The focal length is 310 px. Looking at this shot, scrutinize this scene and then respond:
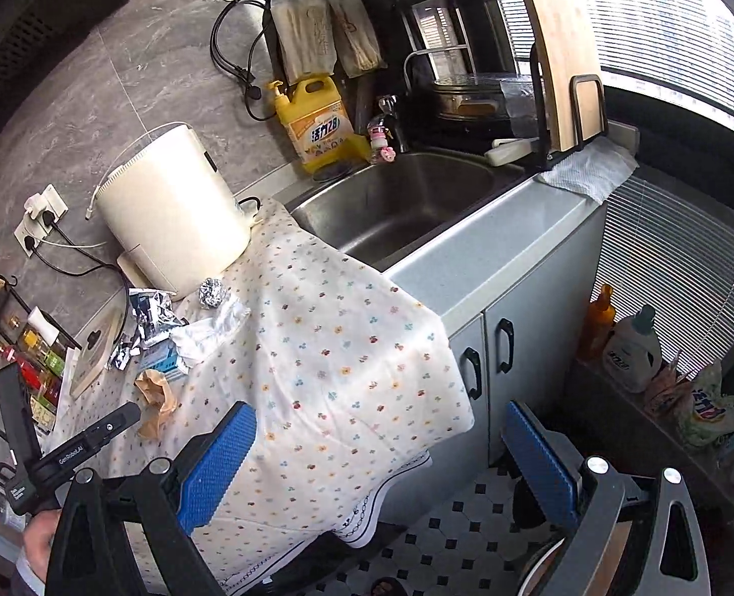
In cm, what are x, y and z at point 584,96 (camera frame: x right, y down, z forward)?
(31.2, -30.1, 29.5)

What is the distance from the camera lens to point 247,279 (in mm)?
429

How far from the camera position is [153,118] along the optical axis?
0.463 m

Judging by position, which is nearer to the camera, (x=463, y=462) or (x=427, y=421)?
(x=427, y=421)

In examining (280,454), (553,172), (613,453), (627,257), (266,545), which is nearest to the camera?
(280,454)

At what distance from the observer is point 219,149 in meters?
0.581

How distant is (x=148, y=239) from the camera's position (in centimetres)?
38.8

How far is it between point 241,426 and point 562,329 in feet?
1.933

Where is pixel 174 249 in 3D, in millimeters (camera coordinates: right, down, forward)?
(-301, -79, 416)

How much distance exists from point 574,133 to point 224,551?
733 mm

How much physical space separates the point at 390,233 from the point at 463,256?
0.363 metres

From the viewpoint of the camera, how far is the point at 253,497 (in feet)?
0.817

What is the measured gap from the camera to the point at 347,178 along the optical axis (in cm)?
59.8

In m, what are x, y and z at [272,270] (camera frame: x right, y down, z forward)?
(-0.122, -0.036, 0.388)

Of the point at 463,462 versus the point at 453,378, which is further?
the point at 463,462

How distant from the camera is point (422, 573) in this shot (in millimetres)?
702

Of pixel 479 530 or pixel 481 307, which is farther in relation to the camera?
pixel 479 530

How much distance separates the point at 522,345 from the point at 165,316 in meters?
0.525

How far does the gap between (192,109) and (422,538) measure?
1.368m

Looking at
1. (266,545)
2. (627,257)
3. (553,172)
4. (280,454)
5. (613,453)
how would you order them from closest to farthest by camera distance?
(280,454), (266,545), (553,172), (627,257), (613,453)

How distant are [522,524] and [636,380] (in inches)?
23.17

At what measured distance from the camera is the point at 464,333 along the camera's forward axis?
328mm

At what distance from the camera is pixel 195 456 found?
0.072 metres
